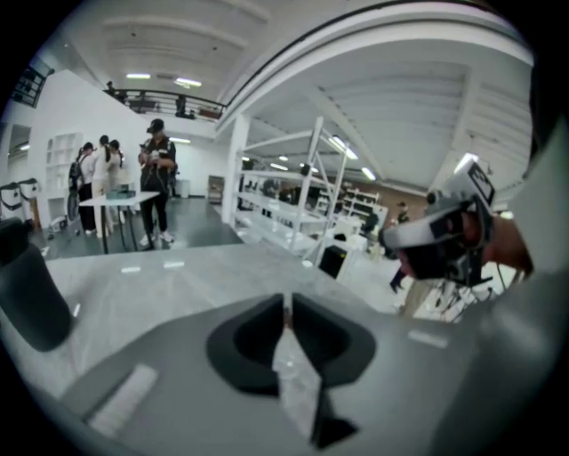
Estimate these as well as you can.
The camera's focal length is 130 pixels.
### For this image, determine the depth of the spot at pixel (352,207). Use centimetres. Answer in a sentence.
In camera coordinates, the spot at pixel (352,207) has a depth of 560.1 cm.

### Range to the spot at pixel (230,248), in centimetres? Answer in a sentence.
Seen from the camera, the spot at pixel (230,248) lies at a depth of 49.7 cm.

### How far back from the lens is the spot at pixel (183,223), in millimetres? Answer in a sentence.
In this image, the depth of the spot at pixel (183,223) is roughly 2430 mm.

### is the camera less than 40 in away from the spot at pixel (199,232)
No.

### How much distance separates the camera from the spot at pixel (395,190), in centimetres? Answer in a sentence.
The distance between the lens and the spot at pixel (395,190) is 454.7 cm.

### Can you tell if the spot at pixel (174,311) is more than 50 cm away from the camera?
No.

